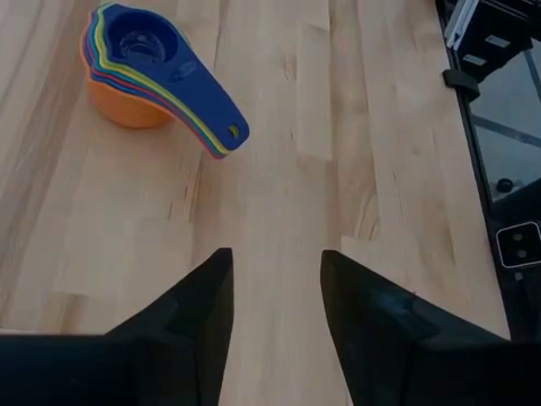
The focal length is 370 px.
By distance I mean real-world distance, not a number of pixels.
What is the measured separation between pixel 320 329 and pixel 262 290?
6.0cm

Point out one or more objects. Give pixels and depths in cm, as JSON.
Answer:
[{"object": "measuring cups", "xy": [142, 68], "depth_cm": 25.0}]

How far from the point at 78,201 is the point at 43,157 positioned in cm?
4.4

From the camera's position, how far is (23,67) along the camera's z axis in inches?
11.43

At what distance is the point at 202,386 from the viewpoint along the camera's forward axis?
6.4cm

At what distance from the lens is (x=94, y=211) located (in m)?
0.271

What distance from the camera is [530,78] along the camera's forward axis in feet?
8.155

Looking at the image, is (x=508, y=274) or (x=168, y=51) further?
(x=508, y=274)

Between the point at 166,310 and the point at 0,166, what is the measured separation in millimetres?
266

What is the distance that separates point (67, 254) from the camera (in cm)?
25.2

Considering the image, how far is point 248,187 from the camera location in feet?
1.085

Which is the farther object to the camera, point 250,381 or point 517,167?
point 517,167

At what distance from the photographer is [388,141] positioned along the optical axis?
0.424m

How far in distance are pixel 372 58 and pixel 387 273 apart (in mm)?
278

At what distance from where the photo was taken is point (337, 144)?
1.286 feet

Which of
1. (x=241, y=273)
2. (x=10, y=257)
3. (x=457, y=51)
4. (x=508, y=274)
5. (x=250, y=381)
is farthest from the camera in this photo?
(x=457, y=51)

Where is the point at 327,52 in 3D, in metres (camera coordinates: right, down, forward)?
(0.068, -0.180, 0.443)

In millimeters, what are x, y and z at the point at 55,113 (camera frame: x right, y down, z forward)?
(-175, -73, 287)
